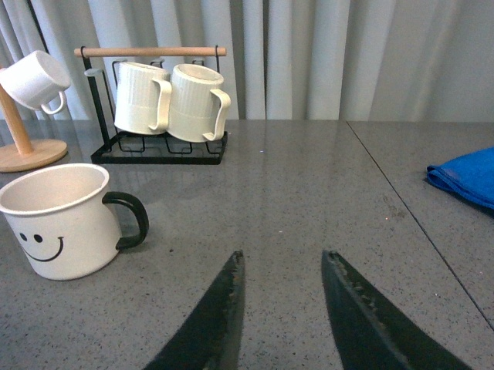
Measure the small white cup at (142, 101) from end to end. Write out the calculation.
True size ≈ 9.5 cm
Edges: (140, 133), (146, 65)
Apparent size = √((146 − 140)² + (133 − 65)²) = 68 px
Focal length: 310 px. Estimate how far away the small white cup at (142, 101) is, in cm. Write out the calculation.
Depth = focal length × true size / apparent size = 310 × 9.5 / 68 = 43.3 cm
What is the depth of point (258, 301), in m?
0.267
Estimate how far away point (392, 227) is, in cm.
35.6
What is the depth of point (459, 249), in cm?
32.3
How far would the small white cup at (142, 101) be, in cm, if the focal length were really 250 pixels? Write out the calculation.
Depth = focal length × true size / apparent size = 250 × 9.5 / 68 = 34.9 cm
